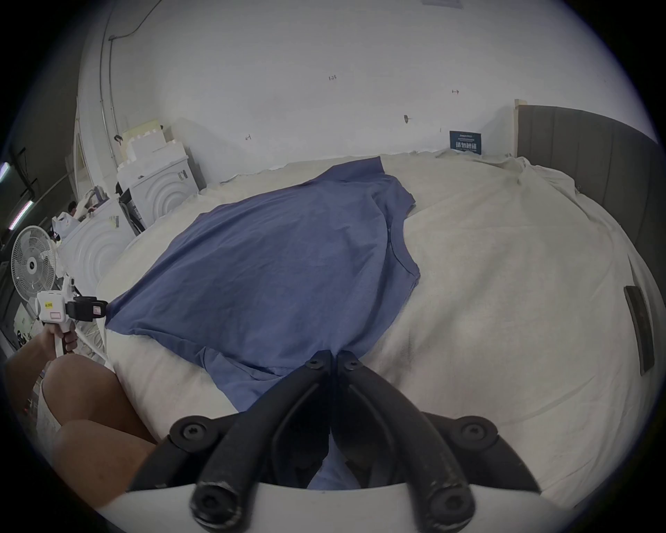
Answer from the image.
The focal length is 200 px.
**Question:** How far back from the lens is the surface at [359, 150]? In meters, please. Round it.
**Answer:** approximately 0.94 m

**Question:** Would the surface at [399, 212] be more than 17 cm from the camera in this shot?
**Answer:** yep

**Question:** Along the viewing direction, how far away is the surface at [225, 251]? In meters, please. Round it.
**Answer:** approximately 0.28 m

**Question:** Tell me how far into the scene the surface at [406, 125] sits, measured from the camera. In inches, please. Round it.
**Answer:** approximately 30 in

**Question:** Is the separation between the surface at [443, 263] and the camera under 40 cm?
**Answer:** yep

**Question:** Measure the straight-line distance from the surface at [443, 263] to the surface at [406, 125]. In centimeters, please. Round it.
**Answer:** approximately 93 cm

